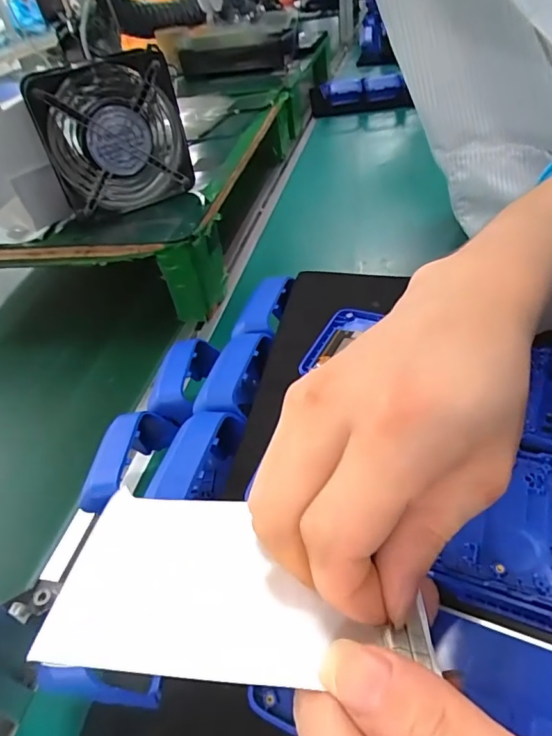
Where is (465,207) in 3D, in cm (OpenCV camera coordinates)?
(22.5, -19.1, 56.6)

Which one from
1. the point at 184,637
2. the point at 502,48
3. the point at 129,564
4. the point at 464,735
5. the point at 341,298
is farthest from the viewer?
the point at 502,48

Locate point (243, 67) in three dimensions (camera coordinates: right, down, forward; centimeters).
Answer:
(-7.8, -71.1, 112.5)

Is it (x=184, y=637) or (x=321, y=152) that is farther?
(x=321, y=152)

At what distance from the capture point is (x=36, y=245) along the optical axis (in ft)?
1.770

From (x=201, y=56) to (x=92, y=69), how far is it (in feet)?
2.511

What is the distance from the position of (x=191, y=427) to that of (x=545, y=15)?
0.404 m

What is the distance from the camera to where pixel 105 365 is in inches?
21.08

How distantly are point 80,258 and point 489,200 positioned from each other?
1.517 feet

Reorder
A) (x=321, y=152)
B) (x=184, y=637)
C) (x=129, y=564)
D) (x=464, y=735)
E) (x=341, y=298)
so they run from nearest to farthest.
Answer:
(x=464, y=735), (x=184, y=637), (x=129, y=564), (x=341, y=298), (x=321, y=152)

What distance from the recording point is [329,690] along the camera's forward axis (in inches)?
5.21

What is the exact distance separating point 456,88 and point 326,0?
2.070 m

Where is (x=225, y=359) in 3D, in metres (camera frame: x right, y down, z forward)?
(-0.039, -0.007, 0.363)

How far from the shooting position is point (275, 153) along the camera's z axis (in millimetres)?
925

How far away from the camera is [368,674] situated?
0.428ft

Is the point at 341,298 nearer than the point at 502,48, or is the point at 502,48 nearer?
the point at 341,298

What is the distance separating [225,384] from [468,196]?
0.398 m

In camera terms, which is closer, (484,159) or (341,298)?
(341,298)

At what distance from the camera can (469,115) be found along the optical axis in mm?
502

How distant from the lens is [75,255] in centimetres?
52.4

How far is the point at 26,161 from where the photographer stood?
1.703 ft

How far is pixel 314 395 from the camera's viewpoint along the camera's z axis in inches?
5.96

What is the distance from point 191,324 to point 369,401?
0.450 m
